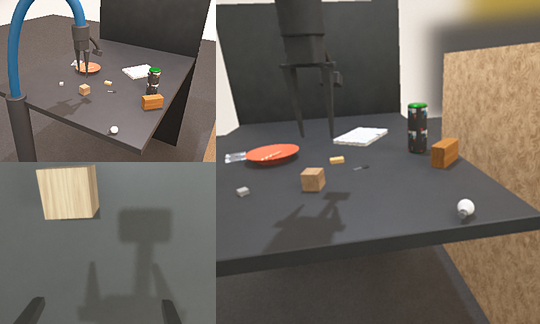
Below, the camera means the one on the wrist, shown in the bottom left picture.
Only counting the approach direction, the block at pixel (68, 191) is forward of the fingertip plane by 8 cm.
The gripper's vertical error to the block at pixel (68, 191), expressed in its own frame, is 3 cm up.
Measured sideways from the fingers, the position of the block at pixel (68, 191) is 3 cm to the left.
